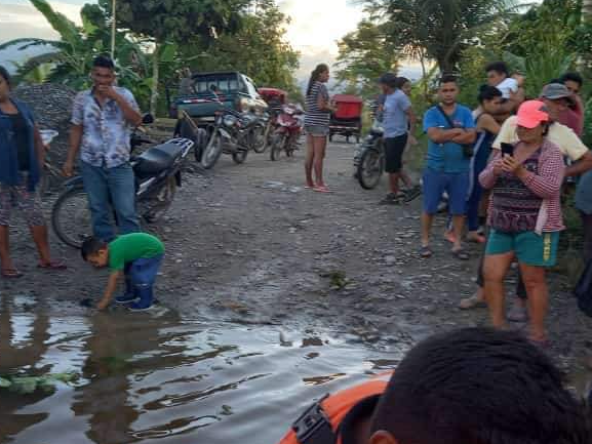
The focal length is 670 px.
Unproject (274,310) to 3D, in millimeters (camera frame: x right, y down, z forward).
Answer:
(-176, 723, 5458)

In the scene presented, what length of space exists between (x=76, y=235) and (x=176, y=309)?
7.56 feet

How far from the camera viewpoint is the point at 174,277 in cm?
628

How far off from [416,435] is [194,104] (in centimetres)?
1484

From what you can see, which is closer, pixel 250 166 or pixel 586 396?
pixel 586 396

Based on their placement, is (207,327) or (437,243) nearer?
(207,327)

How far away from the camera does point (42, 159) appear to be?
245 inches

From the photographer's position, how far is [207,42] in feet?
86.6

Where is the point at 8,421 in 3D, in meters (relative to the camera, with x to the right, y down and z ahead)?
(-1.46, 1.02, 3.37)

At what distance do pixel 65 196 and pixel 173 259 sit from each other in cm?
135

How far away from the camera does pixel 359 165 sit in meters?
10.7

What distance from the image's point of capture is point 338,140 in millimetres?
24277

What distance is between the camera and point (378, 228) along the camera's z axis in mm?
8076

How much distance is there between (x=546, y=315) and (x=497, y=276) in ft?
3.85

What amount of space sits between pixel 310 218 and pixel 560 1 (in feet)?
22.5

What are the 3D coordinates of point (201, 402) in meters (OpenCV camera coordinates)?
(-0.53, 1.01, 3.70)

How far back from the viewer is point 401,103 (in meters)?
8.70

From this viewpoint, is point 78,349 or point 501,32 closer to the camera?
point 78,349

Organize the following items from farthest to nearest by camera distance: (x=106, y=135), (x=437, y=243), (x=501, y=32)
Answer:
(x=501, y=32), (x=437, y=243), (x=106, y=135)

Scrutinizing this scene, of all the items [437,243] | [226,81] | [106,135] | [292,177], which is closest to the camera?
[106,135]

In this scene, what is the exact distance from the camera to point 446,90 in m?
6.48

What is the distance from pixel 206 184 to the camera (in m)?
11.1

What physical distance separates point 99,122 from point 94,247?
47.1 inches
